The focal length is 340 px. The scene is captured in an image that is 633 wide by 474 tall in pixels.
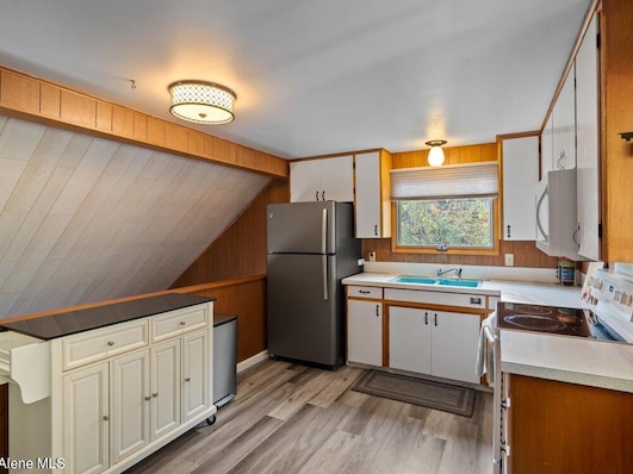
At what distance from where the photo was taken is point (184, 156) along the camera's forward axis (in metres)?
3.01

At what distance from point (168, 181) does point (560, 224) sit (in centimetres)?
302

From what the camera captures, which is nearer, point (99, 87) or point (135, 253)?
point (99, 87)

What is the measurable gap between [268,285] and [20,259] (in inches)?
81.9

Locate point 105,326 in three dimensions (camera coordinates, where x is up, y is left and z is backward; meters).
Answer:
(-0.48, 1.14, -1.88)

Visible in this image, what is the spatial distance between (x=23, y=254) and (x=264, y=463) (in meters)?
2.48

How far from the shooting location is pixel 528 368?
1318mm

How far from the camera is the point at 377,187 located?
358cm

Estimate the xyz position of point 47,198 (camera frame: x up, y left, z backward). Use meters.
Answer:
(0.29, 1.97, -2.55)

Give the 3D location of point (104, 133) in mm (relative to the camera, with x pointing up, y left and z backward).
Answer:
(677, 1386, -2261)

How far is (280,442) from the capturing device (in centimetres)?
229

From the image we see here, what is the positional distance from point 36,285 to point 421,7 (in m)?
3.68

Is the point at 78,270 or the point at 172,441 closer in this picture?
the point at 172,441

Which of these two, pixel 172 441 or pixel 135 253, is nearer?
pixel 172 441

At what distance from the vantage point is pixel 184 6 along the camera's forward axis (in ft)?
4.21

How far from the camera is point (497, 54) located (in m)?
1.64

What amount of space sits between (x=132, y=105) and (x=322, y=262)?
202 cm

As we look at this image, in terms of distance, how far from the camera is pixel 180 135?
274 centimetres

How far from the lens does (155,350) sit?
214cm

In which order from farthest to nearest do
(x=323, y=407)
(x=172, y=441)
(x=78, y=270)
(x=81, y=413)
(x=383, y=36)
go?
(x=78, y=270) → (x=323, y=407) → (x=172, y=441) → (x=81, y=413) → (x=383, y=36)

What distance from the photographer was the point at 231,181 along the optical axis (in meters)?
3.81

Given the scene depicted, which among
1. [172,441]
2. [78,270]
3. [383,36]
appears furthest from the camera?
[78,270]

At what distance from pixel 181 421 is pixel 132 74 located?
212 centimetres
